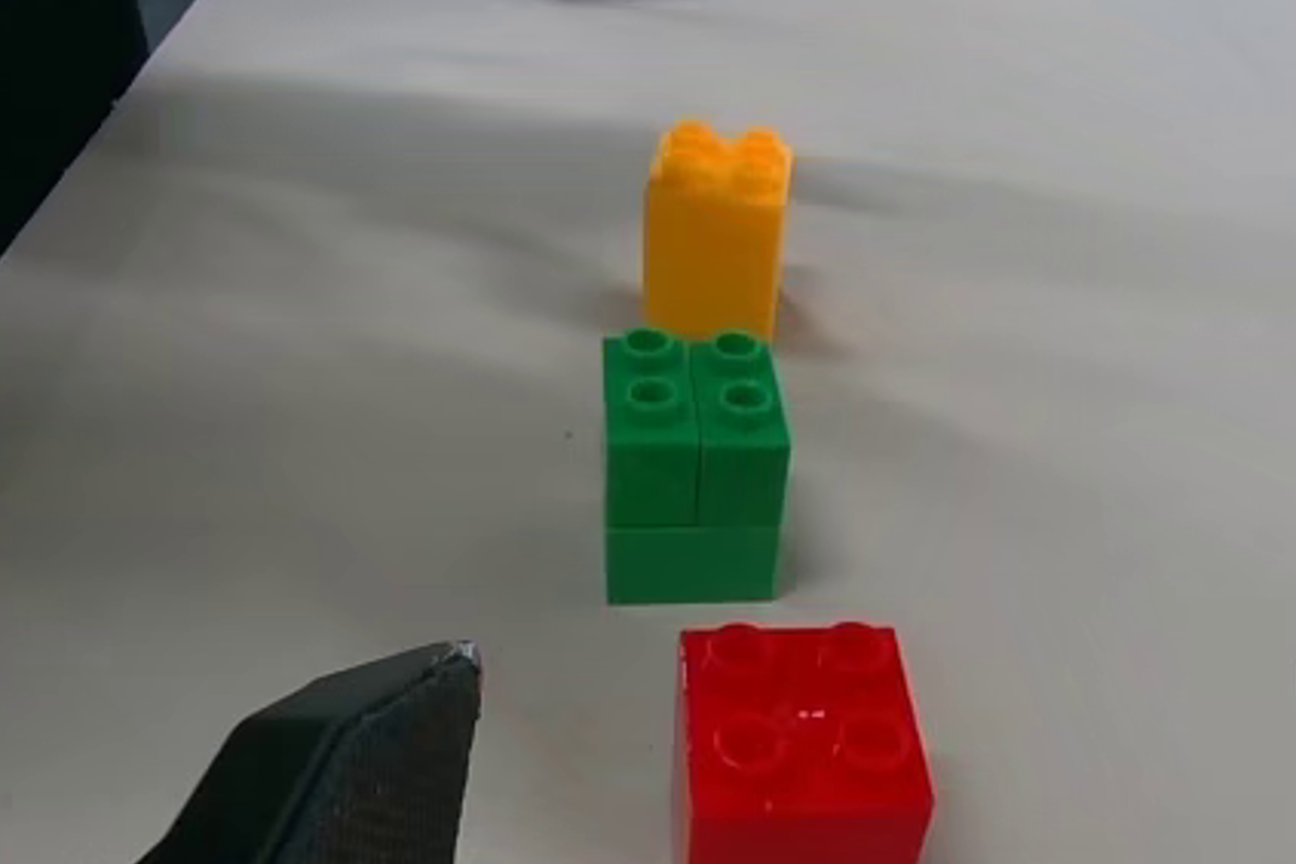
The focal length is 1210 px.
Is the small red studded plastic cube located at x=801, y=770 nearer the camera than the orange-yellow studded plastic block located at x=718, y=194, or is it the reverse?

small red studded plastic cube

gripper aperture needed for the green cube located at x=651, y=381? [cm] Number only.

1.6

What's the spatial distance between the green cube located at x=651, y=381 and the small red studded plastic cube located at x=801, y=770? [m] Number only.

0.082

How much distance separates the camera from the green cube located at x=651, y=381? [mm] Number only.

211

